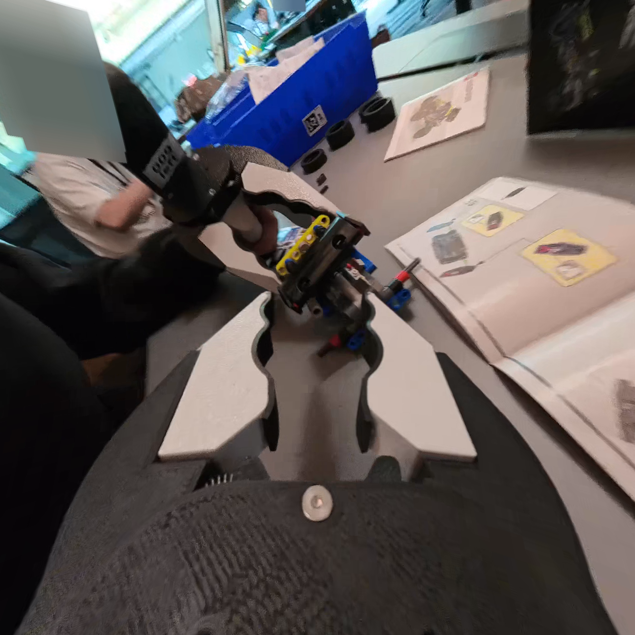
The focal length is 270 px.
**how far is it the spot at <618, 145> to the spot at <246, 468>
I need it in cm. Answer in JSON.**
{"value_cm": 29.5}

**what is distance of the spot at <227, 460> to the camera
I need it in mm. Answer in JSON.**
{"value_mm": 64}

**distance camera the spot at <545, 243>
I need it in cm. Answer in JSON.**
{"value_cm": 15.3}

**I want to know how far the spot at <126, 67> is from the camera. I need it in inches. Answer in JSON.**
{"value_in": 163.7}

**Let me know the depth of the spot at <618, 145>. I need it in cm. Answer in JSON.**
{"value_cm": 18.2}

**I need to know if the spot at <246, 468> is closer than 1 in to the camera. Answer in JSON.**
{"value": false}

